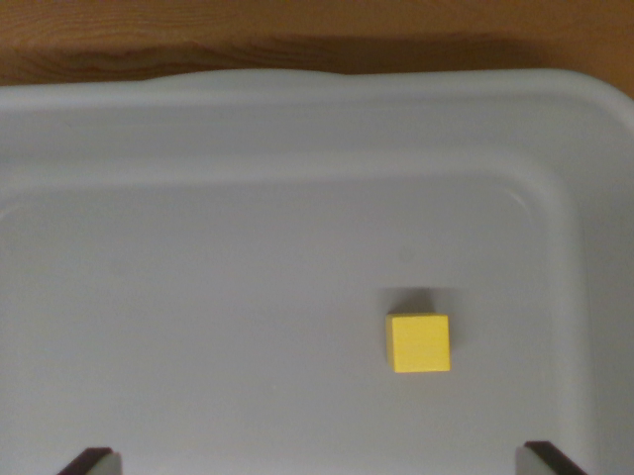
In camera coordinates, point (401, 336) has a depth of 463 mm.
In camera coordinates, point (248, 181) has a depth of 512 mm.
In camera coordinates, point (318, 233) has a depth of 513 mm.
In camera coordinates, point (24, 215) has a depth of 508 mm.
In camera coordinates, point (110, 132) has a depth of 452 mm.
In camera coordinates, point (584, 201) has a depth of 498 mm.
